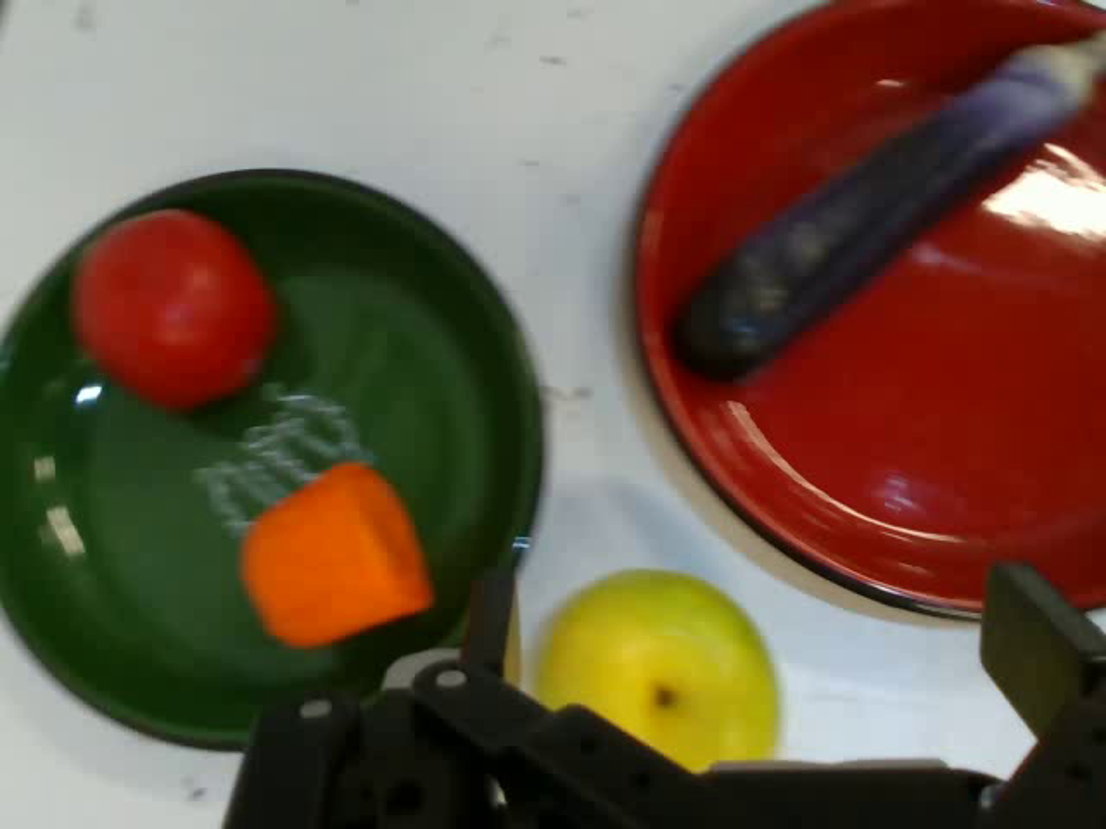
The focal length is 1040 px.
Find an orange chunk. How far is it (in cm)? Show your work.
Location: (336, 555)
Endpoints: (246, 585), (414, 526)
Apparent size = √((414 − 246)² + (585 − 526)²) = 178 px
True size ≈ 6.5 cm
Depth = focal length × true size ÷ apparent size = 1040 × 6.5 ÷ 178 = 38.0 cm
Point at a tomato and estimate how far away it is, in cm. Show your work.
Location: (171, 310)
Endpoints: (138, 216), (205, 403)
Apparent size = √((205 − 138)² + (403 − 216)²) = 199 px
True size ≈ 7.2 cm
Depth = focal length × true size ÷ apparent size = 1040 × 7.2 ÷ 199 = 37.6 cm
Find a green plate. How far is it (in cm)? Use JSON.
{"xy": [106, 622], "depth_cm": 40.1}
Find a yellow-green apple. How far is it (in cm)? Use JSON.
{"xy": [666, 667], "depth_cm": 33.8}
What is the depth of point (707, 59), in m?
0.453
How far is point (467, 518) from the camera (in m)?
0.403
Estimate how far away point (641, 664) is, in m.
0.337
